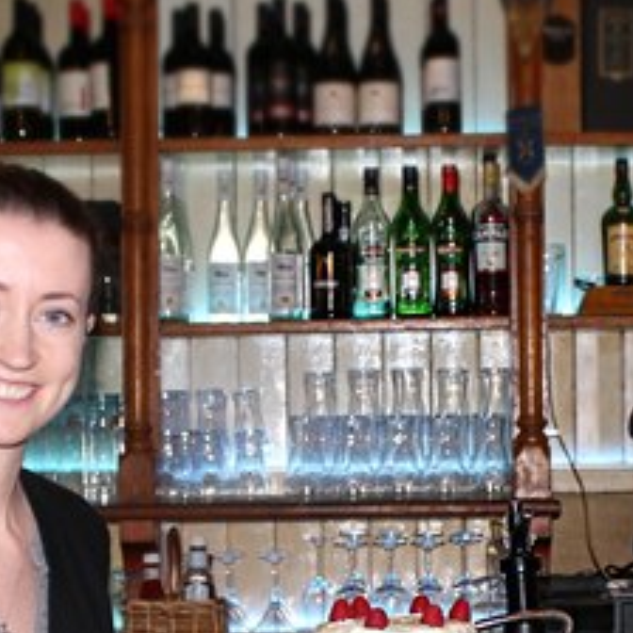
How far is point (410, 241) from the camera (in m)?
4.402
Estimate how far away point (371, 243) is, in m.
4.336
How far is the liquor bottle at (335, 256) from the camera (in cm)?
433.6
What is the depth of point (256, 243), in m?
4.379
